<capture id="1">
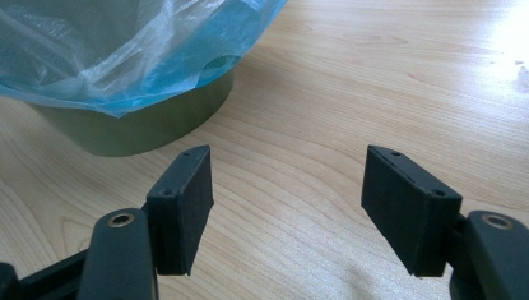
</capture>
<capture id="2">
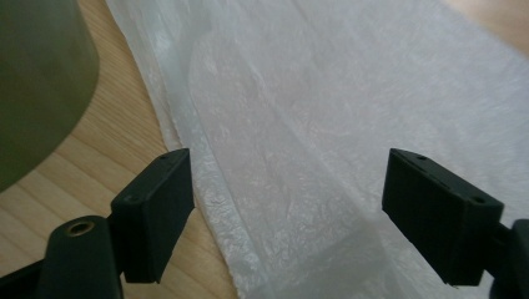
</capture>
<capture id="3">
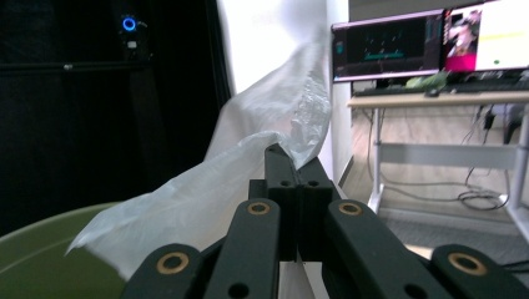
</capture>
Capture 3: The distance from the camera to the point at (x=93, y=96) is 1304 mm.
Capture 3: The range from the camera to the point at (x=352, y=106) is 1478 mm.
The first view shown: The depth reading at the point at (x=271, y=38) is 307 mm.
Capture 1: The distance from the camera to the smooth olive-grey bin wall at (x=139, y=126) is 196 mm.
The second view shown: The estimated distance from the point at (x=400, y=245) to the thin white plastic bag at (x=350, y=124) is 64 mm.
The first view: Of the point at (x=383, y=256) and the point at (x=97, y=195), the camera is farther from the point at (x=97, y=195).
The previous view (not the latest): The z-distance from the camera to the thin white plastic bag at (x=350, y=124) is 147 mm.
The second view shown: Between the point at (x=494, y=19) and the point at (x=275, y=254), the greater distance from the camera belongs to the point at (x=494, y=19).
